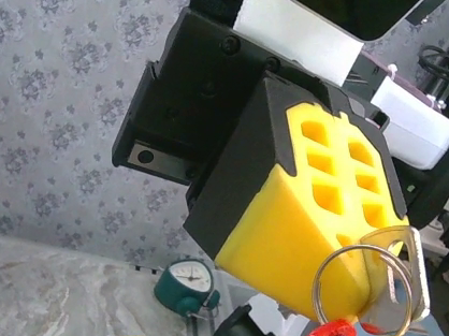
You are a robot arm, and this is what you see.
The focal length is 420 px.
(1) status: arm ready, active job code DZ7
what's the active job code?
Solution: the active job code is DZ7.
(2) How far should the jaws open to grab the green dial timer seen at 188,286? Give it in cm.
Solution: 9.6 cm
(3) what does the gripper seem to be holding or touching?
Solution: it seems to be touching a metal ring with a flat metal piece on it, right by its tip.
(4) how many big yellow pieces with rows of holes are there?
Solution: there's one.
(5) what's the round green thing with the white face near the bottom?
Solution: it looks like a dial gauge or timer.
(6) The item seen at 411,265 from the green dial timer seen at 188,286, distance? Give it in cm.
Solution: 59.2 cm
